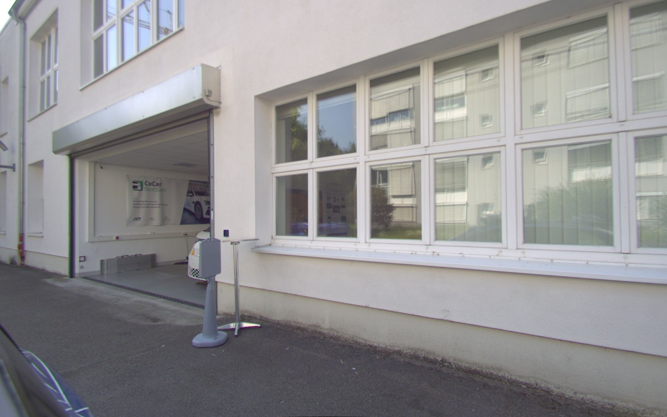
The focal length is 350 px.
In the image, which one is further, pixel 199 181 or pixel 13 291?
pixel 199 181

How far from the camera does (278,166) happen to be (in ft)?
16.6

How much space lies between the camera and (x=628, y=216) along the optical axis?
2.97m

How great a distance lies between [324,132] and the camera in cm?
642

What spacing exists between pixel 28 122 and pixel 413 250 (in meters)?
13.7

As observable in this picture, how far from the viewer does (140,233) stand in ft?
34.6

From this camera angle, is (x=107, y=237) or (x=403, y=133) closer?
(x=403, y=133)

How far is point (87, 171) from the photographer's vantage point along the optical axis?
31.0ft

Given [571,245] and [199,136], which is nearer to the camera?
[571,245]

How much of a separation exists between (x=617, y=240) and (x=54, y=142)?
1268 centimetres

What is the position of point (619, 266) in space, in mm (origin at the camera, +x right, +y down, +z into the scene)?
(2297, 456, 2738)

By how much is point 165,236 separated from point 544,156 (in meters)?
10.7

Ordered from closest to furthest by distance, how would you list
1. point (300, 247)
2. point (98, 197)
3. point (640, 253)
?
point (640, 253)
point (300, 247)
point (98, 197)

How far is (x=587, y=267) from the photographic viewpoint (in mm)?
2838

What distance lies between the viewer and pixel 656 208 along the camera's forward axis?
2.81 metres

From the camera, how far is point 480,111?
367cm

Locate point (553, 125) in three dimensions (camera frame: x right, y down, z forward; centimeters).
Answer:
(197, -69, 303)

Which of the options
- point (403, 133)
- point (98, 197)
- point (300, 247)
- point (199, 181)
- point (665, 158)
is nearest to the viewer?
point (665, 158)

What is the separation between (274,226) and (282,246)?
13.9 inches

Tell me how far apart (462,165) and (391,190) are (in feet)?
16.9

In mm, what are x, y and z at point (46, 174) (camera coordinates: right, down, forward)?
(-8421, -947, 10347)

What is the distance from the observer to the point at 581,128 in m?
2.89

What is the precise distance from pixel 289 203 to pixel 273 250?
2.54ft
